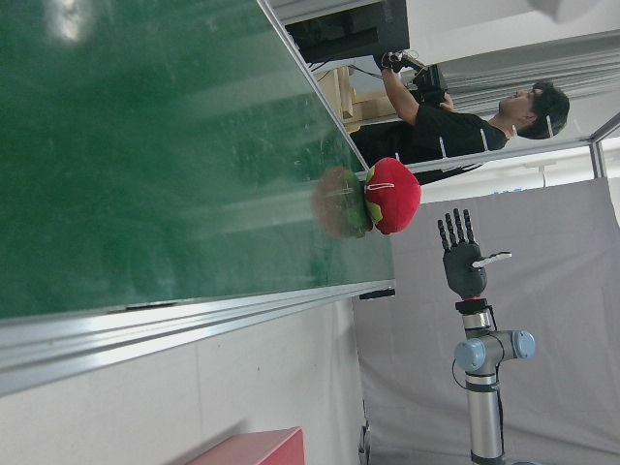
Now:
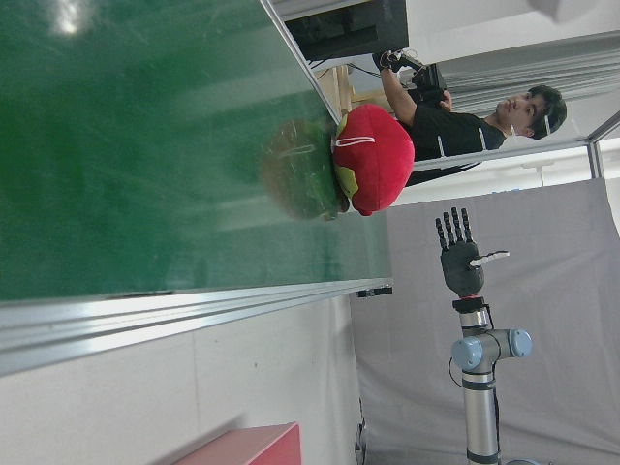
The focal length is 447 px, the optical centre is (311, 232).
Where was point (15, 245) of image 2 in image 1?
[13, 262]
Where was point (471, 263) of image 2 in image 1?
[473, 265]
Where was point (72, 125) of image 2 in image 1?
[71, 137]
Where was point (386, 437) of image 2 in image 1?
[389, 439]
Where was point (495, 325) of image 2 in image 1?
[498, 326]
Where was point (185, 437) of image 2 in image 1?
[188, 443]
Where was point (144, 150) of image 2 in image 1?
[145, 160]
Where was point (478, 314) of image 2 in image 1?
[481, 315]
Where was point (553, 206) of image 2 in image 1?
[556, 207]
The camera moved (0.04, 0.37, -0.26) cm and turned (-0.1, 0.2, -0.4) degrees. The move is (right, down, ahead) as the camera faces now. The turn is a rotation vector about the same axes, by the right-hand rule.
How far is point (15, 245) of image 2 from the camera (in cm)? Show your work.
In image 1: (13, 262)
Lens distortion: small
Corrected for the turn = (13, 262) rotated by (0.1, -0.2, 0.4) degrees = (11, 259)
Shift in y = 259 - 245 = 14 px
Pixels from centre = 259 - 232 = 27 px
Depth = (focal length * move down - pixels from centre * move ahead) / shift = (447 * 0.37 - 27 * (-0.26)) / 14 = (165.39 - (-7.02)) / 14 = 172.41 / 14 = 12.3 cm
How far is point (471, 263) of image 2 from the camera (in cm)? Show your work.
In image 1: (473, 265)
Lens distortion: small
Corrected for the turn = (473, 265) rotated by (0.1, -0.2, 0.4) degrees = (471, 265)
Shift in y = 265 - 263 = 2 px, too small to triangulate
Depth ≈ 122.6 cm
